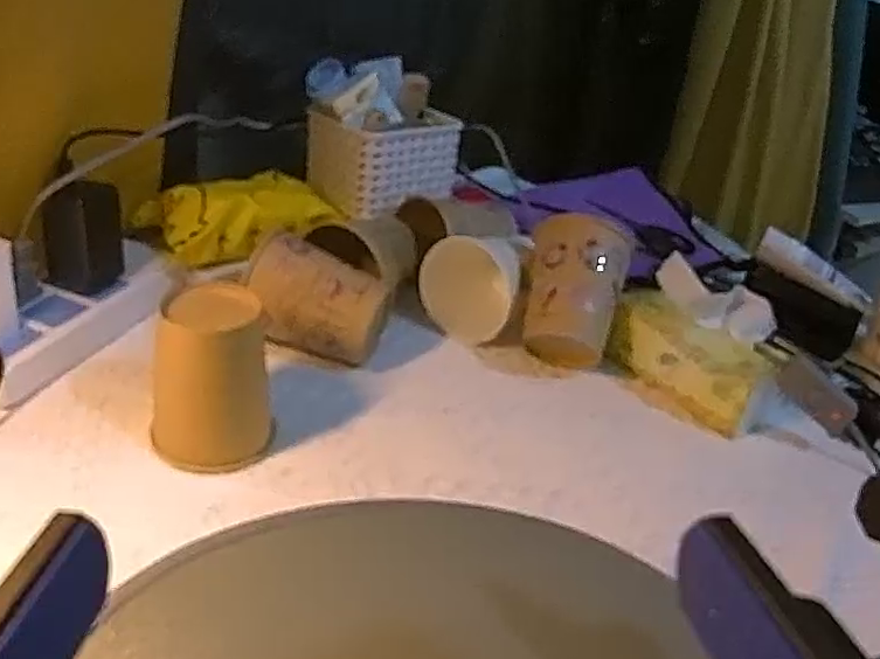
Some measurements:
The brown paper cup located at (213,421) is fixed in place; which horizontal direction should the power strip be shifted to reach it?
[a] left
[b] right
b
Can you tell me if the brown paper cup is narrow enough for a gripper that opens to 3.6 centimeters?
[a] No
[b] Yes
a
